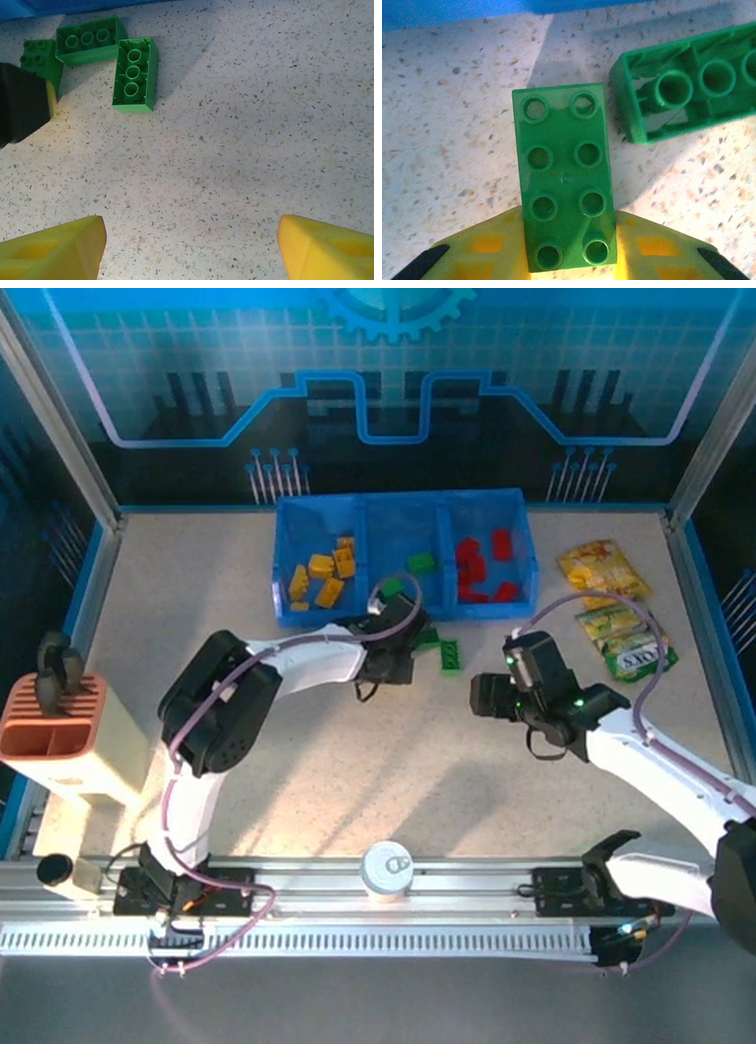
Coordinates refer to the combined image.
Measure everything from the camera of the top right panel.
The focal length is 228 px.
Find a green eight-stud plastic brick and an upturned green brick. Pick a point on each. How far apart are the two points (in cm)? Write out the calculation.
Green eight-stud plastic brick: at (565, 175), depth ~ 7.7 cm
Upturned green brick: at (686, 87), depth ~ 7.8 cm
Offset in the image plane ~ 5.2 cm
Depth offset = 7.8 - 7.7 = 0.1 cm
Distance = sqrt(offset in the image plane**2 + depth offset**2) = sqrt(5.2**2 + 0.1**2) = 5.2 cm
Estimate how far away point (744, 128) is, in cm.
10.1
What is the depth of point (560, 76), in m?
0.097
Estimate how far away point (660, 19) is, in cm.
9.9
